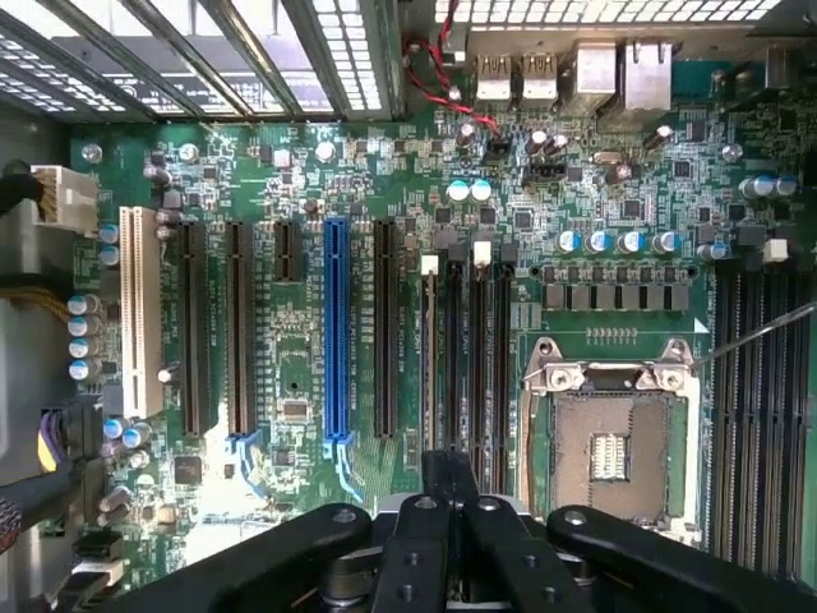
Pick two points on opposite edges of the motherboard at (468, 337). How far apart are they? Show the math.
Actual span ≈ 27.0 cm
Edge pixels: (82, 358), (716, 324)
Span in the image = √((716 - 82)² + (358 - 324)²) = 635 px
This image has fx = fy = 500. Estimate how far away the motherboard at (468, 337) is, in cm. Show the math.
Distance from the camera = focal length × actual span / span in the image = 500 × 27.0 / 635 = 21.3 cm
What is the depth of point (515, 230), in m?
0.211
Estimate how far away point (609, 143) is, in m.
0.209
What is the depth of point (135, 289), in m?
0.202
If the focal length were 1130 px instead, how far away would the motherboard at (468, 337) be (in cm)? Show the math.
Distance from the camera = focal length × actual span / span in the image = 1130 × 27.0 / 635 = 48.0 cm
